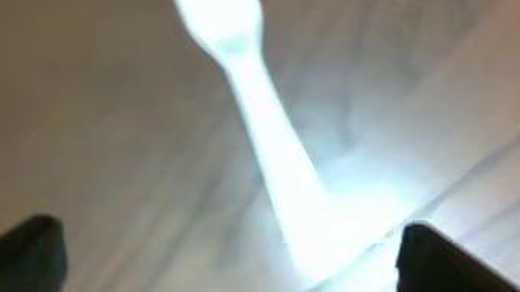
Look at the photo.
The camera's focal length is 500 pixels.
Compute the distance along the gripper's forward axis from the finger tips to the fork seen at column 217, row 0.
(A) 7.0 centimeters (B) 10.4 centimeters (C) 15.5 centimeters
(B)
